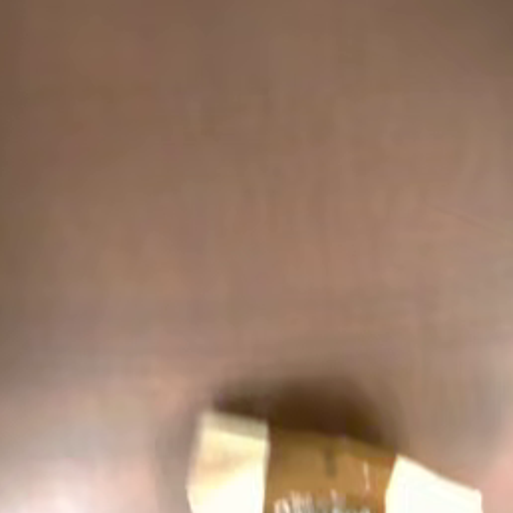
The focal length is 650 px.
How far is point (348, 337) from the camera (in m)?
0.37
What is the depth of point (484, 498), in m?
0.38
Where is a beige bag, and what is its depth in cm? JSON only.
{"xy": [285, 484], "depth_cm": 34.2}
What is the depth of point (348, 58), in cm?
36.0
